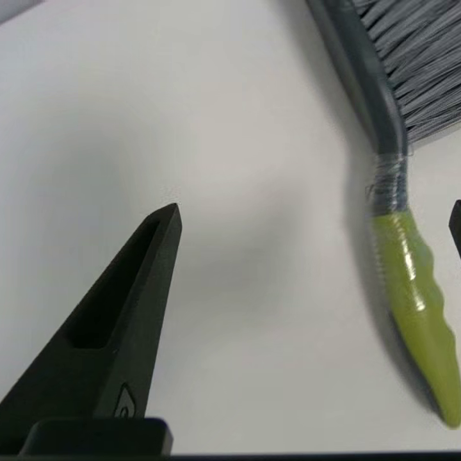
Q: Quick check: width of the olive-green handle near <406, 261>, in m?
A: 0.023
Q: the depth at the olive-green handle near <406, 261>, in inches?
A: 8.0
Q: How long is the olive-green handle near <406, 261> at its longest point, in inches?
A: 4.5
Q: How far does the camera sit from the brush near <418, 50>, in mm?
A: 202
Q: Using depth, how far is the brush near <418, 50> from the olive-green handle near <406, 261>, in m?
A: 0.104
